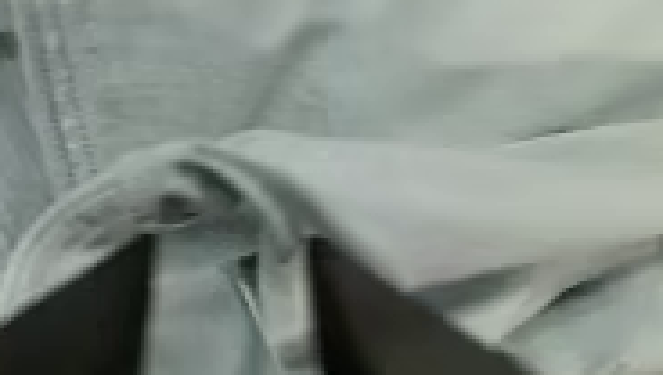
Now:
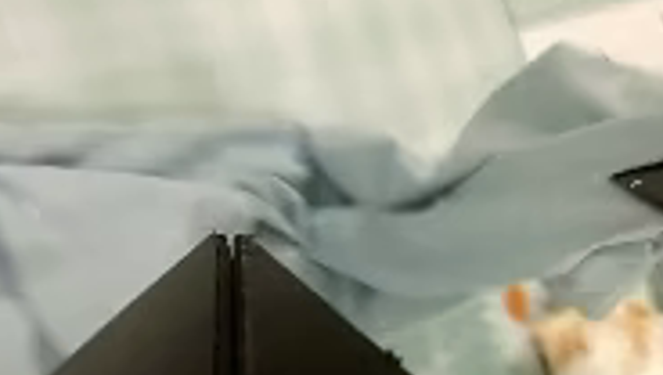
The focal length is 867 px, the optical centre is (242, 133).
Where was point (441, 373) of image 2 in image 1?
out of view
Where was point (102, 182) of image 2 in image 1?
out of view
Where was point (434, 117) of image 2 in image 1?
out of view
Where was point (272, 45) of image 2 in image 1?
out of view
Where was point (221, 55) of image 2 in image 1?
out of view
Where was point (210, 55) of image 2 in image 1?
out of view
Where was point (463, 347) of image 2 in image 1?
out of view
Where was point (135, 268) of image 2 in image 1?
out of view
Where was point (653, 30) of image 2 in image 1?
out of view
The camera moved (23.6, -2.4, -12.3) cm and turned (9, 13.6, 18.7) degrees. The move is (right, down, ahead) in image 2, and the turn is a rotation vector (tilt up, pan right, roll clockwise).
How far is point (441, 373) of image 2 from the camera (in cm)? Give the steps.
Match in image 1: out of view, so can't triangulate
Depth by eye ≈ 71.9 cm
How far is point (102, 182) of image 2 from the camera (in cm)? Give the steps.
Match in image 1: out of view, so can't triangulate
Depth by eye ≈ 54.4 cm
